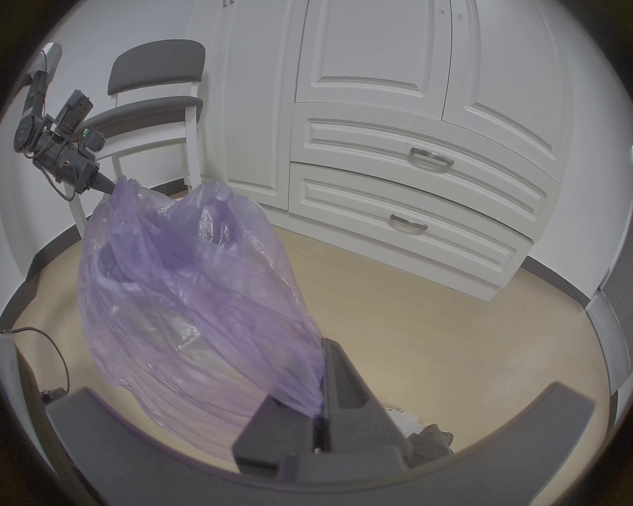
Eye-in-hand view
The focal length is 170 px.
Compared with point x=396, y=356, point x=252, y=140 is farther from the lens by 224 mm.
Compared with point x=415, y=125, point x=203, y=162 is farther from the lens by 379 mm.
From point x=203, y=162 to point x=380, y=147 it is 811 mm.
Measured from the camera, point x=456, y=197 is 344 mm away.
